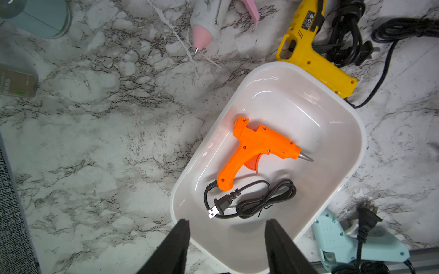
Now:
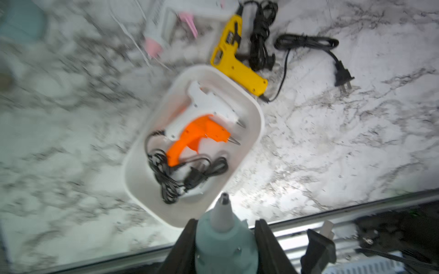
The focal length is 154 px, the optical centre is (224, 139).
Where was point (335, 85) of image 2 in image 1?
out of view
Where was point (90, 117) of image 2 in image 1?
[123, 125]
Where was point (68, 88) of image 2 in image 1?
[97, 91]
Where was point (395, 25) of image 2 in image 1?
out of view
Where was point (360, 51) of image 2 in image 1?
out of view
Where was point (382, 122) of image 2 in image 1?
out of view
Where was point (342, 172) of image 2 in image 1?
out of view
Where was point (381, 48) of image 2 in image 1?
out of view
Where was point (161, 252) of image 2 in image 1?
out of view
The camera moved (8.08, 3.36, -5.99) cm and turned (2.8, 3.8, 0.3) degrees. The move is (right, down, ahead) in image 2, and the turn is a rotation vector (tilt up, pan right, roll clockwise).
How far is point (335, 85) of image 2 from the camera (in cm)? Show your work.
Same point in image 1: out of view, so can't triangulate
Depth by eye ≈ 29.0 cm
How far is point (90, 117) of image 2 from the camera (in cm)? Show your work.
Same point in image 1: (123, 125)
Lens distortion: small
Corrected for the turn = (123, 125) rotated by (-2.8, -3.8, -0.3) degrees = (108, 133)
Disparity in x = 108 - 90 = 18 px
Pixels from centre = 108 - 224 = -116 px
Depth = (focal length × move right - pixels from centre × move ahead) / disparity = (154 × 8.08 - (-116) × (-5.99)) / 18 = (1244.32 - 694.84) / 18 = 549.48 / 18 = 30.5 cm
